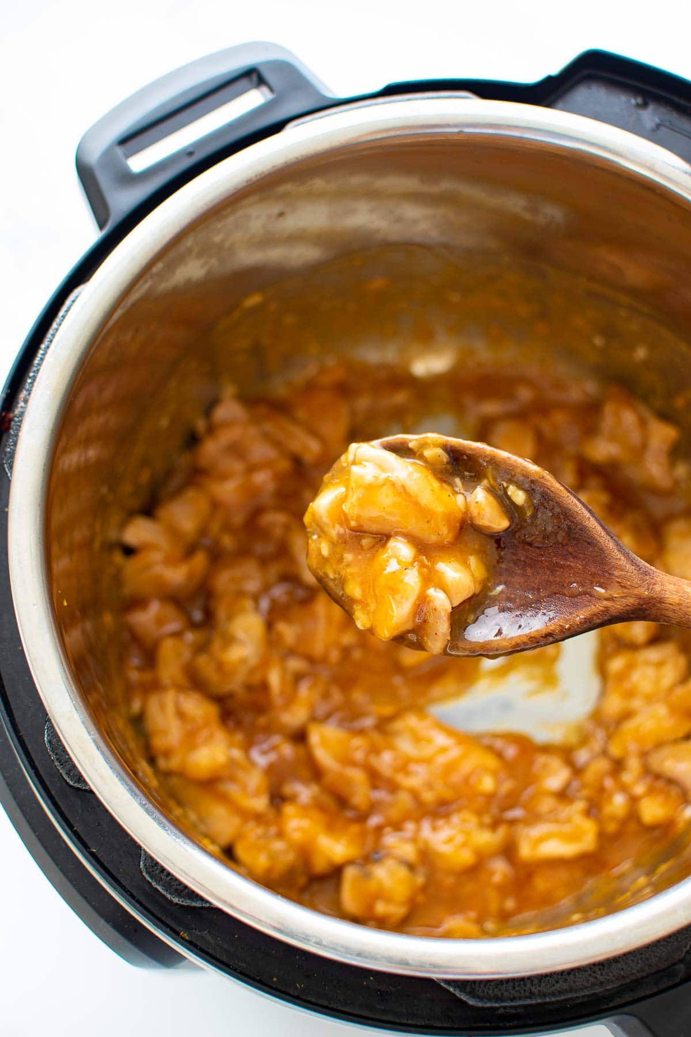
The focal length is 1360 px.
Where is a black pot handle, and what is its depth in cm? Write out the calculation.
Position in the image: (185, 109)
Endpoints: (83, 184), (300, 63)
Size in pixels = √((300 - 83)² + (184 - 63)²) = 248 px
Physical size ≈ 8.2 cm
Depth = focal length × physical size / size in pixels = 1360 × 8.2 / 248 = 45.0 cm
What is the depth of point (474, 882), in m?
0.496
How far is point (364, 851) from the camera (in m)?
0.501
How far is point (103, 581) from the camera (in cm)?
48.6
